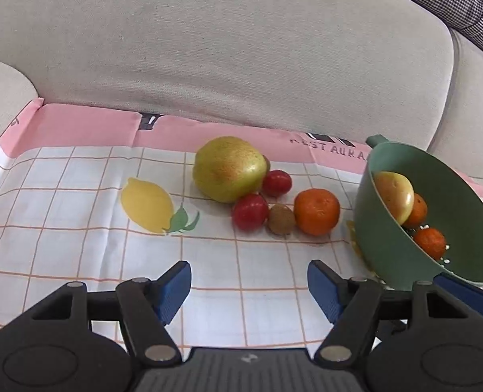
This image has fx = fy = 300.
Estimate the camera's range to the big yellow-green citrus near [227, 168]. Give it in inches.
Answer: The big yellow-green citrus near [227, 168] has a depth from the camera of 10.2 inches.
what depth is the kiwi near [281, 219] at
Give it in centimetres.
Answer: Seen from the camera, the kiwi near [281, 219] lies at a depth of 27.1 centimetres.
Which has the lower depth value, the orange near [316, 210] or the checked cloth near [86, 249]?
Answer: Comparing the orange near [316, 210] and the checked cloth near [86, 249], the smaller distance from the camera belongs to the checked cloth.
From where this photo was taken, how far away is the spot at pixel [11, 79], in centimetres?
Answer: The spot at pixel [11, 79] is at a depth of 32.6 centimetres.
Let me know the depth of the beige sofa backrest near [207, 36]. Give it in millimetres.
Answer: In this image, the depth of the beige sofa backrest near [207, 36] is roughly 368 millimetres.
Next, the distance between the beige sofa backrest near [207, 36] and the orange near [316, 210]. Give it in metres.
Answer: The Euclidean distance from the beige sofa backrest near [207, 36] to the orange near [316, 210] measures 0.280 metres.
